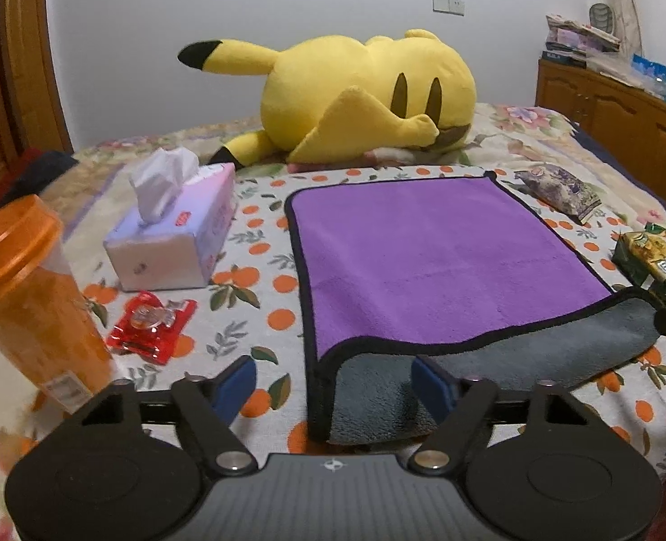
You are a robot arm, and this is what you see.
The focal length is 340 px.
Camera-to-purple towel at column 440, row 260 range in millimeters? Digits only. 293
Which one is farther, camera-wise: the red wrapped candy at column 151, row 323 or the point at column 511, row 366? red wrapped candy at column 151, row 323
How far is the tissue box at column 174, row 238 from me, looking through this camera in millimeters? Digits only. 246
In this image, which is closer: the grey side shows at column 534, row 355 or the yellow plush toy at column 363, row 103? grey side shows
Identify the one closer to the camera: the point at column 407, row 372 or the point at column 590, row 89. point at column 407, row 372
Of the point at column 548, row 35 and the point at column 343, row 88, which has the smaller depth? point at column 343, row 88
